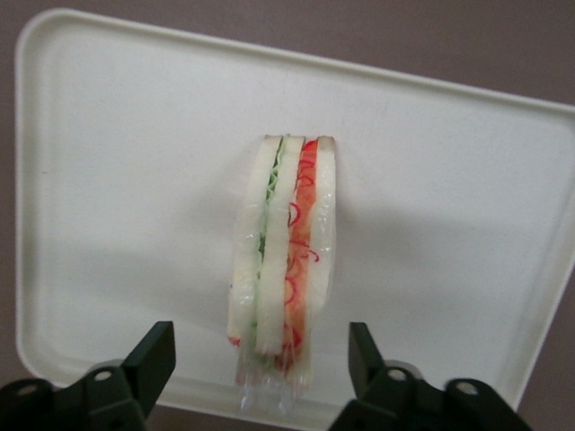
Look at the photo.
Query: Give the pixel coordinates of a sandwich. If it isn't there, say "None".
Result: x=283, y=260
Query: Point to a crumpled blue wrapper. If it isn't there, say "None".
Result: None
